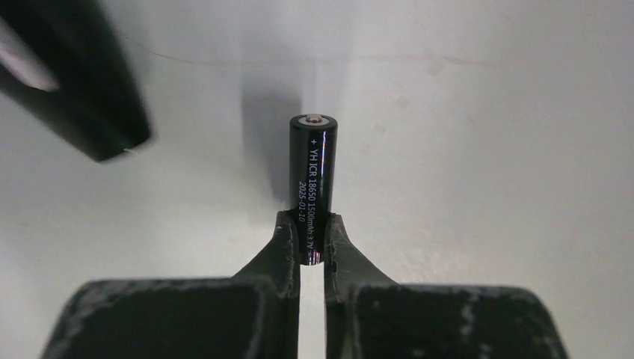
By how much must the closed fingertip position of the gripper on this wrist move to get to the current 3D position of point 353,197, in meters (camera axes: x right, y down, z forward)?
(0.019, -0.010, 0.014)

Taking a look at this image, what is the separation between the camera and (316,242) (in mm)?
103

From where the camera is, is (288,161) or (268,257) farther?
(288,161)

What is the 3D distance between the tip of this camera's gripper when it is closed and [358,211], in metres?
0.030

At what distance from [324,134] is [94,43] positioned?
0.232ft

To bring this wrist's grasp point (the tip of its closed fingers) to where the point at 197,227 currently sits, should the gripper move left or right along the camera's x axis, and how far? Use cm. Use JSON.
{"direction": "left", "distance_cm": 5.6}

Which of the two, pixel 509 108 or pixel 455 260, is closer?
pixel 509 108

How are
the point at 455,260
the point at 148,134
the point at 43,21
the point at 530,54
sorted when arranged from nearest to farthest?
1. the point at 43,21
2. the point at 148,134
3. the point at 530,54
4. the point at 455,260

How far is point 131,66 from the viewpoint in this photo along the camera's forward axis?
11.3 centimetres

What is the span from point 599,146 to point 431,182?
0.104m

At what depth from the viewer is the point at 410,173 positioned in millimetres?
163

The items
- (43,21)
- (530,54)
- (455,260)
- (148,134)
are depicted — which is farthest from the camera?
(455,260)

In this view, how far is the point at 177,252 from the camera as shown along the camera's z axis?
0.518 ft

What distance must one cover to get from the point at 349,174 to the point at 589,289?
9.95 inches

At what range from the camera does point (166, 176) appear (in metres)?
0.137

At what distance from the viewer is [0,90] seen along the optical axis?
0.086 metres

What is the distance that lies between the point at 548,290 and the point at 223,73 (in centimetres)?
28.3

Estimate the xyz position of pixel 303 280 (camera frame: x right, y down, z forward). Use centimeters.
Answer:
(-0.3, 2.3, 7.2)

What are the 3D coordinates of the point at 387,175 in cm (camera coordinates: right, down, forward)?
(3.4, -0.2, 16.1)

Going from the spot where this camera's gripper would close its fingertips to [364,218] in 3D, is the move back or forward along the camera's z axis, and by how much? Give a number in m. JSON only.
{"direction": "forward", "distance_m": 0.023}

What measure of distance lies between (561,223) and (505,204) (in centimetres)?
5.5

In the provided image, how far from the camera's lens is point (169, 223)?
0.148 m

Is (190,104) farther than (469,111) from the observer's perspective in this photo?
No

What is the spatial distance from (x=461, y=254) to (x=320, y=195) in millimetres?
128

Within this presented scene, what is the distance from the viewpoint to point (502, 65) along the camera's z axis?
0.144 meters

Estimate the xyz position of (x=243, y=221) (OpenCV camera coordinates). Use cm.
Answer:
(-3.7, 2.0, 15.6)

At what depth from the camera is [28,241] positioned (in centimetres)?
13.9
